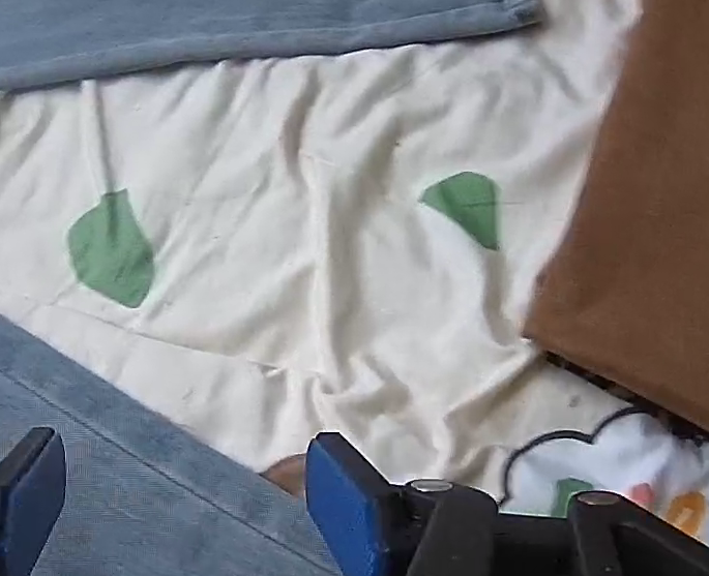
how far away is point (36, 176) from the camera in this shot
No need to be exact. 46 centimetres.
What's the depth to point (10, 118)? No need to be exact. 49 centimetres.
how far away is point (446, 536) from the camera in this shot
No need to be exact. 9 centimetres.
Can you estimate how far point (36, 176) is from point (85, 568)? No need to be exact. 26 centimetres.
